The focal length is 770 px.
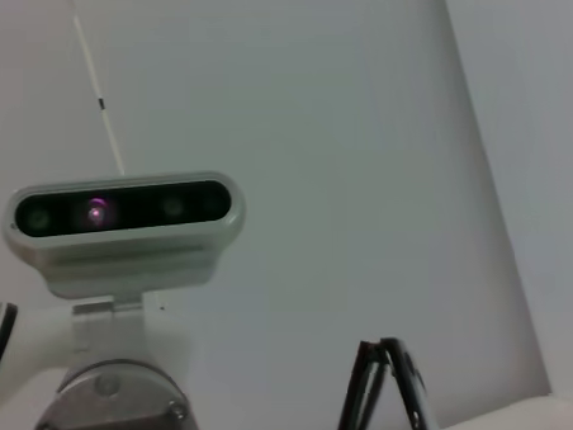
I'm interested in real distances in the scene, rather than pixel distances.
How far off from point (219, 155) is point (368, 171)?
158mm

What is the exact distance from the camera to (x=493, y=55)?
76.3cm

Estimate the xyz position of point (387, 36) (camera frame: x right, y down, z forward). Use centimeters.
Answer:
(10.4, -18.5, 79.9)

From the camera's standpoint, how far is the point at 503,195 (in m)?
0.832

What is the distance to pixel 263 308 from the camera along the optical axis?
0.780 meters

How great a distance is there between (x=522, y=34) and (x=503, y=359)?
353 mm

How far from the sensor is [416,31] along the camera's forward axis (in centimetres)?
80.7

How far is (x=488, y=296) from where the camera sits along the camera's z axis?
84.3 centimetres

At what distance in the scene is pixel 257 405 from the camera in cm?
77.9

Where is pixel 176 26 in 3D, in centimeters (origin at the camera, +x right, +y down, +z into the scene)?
(-10.9, -18.9, 76.6)

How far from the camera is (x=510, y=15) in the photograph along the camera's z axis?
2.336ft

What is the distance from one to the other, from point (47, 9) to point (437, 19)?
1.302 feet

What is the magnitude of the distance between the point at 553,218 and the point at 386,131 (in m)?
0.187

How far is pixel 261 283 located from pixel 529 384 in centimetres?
32.3

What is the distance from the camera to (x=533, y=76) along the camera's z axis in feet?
2.316

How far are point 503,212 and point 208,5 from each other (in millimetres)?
382

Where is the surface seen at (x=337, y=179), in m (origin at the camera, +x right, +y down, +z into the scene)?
(0.053, -0.037, 0.793)

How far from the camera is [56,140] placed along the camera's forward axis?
0.721m
